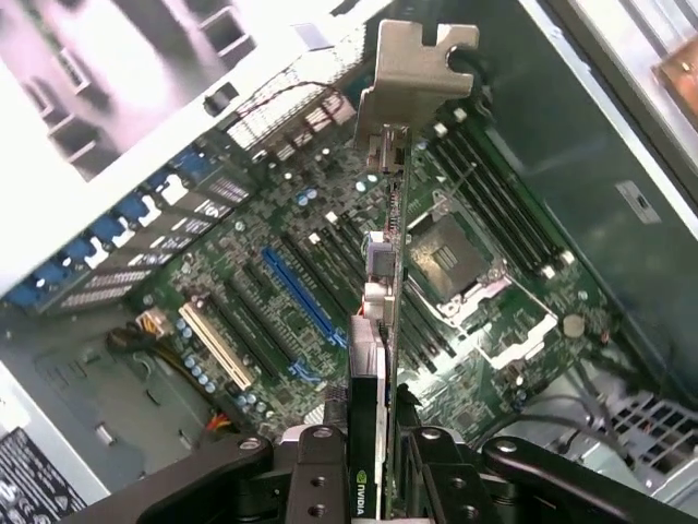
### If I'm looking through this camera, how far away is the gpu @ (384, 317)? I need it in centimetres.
approx. 14.5 centimetres

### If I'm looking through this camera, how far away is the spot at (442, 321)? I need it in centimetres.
approx. 36.5 centimetres

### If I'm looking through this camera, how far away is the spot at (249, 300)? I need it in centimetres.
approx. 36.4 centimetres

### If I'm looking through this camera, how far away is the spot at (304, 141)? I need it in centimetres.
approx. 34.8 centimetres

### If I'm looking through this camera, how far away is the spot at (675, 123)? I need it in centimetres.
approx. 39.0 centimetres

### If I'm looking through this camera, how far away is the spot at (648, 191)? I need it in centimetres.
approx. 23.1 centimetres

